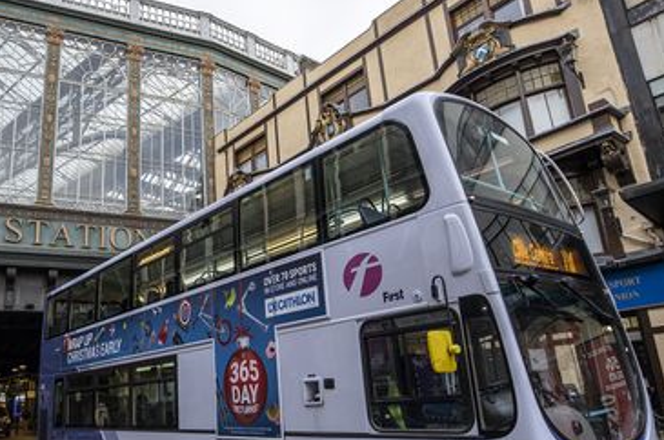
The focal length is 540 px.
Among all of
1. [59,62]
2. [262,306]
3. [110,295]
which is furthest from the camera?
[59,62]

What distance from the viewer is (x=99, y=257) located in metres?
20.3

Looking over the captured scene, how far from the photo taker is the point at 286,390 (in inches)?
246

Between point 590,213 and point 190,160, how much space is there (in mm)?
18361

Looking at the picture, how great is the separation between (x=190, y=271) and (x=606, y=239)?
1145 cm

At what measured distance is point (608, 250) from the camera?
1501 cm

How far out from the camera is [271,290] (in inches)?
265

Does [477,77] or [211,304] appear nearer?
[211,304]

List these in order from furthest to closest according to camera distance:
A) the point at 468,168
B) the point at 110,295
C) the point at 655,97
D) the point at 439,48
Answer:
the point at 439,48 → the point at 655,97 → the point at 110,295 → the point at 468,168

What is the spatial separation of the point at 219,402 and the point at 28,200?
18031 millimetres

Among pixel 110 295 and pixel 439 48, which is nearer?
pixel 110 295

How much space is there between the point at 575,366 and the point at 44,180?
22197 millimetres

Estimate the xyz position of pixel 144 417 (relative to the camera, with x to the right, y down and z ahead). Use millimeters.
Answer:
(-3057, 3225, 8295)

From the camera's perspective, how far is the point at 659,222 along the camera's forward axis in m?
14.4

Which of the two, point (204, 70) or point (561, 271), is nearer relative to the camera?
point (561, 271)

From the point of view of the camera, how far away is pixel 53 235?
19741mm

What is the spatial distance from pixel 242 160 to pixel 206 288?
64.5 feet

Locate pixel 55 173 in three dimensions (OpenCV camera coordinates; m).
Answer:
(-12.17, -2.07, 22.30)

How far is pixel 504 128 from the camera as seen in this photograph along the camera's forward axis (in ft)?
22.5

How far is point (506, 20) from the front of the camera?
17.2 metres

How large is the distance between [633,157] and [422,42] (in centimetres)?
807

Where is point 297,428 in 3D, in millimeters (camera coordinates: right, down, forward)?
(-410, 2384, 6071)

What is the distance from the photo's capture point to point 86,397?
9.94m
